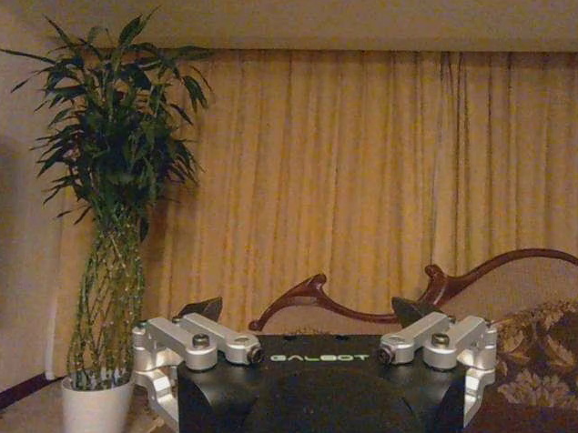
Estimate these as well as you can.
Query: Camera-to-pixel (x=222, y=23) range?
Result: 2.09 meters
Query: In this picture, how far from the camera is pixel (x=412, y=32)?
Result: 2.10 meters
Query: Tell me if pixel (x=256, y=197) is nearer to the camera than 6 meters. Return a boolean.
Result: true
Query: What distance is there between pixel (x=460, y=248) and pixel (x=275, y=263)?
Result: 1.18 meters
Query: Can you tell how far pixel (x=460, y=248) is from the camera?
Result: 2.24 meters
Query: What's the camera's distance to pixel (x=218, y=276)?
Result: 2.39 meters
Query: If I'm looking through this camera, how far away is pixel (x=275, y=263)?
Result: 2.36 meters
